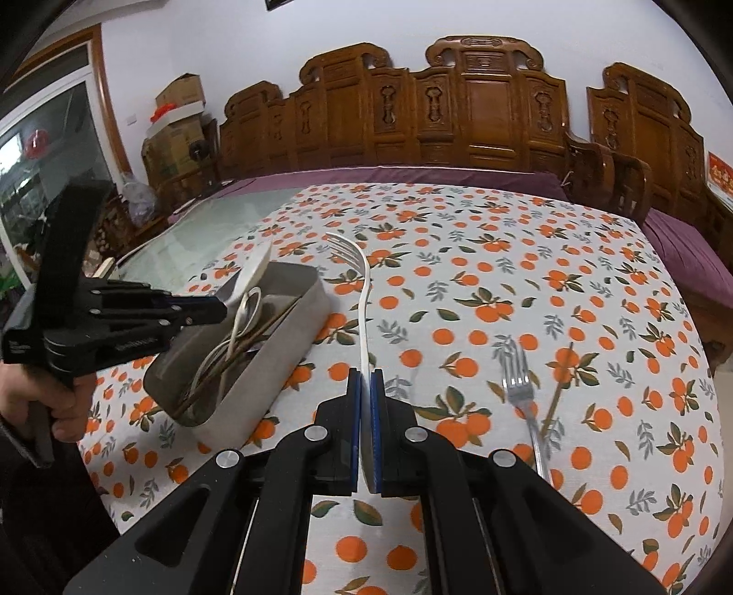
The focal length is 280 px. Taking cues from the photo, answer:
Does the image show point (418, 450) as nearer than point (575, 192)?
Yes

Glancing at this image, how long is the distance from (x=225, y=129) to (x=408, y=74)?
4.339 ft

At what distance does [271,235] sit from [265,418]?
0.387 meters

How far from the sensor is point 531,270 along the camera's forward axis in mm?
318

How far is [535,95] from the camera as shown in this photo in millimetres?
738

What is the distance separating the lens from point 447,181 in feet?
2.963

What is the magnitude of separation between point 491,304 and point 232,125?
2008 mm

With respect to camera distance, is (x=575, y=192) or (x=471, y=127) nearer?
(x=575, y=192)

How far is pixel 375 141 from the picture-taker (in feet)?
3.828

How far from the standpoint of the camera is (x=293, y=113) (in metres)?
1.267

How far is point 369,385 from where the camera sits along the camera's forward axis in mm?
115

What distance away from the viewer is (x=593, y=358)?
0.207 metres

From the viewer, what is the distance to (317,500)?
0.170m

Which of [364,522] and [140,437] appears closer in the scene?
[364,522]

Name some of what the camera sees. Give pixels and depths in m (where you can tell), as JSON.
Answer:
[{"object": "tray", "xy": [284, 353], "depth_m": 0.247}, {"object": "orange-patterned cloth", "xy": [504, 283], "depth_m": 0.307}, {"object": "metal fork", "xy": [520, 389], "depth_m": 0.207}, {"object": "chopstick", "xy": [559, 389], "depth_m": 0.197}, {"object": "white plastic fork", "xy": [362, 293]}]

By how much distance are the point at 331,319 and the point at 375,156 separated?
3.795 ft

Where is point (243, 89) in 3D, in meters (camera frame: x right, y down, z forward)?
(-0.788, -1.425, 1.293)

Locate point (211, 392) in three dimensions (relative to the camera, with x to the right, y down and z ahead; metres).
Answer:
(-0.160, 0.087, 0.255)
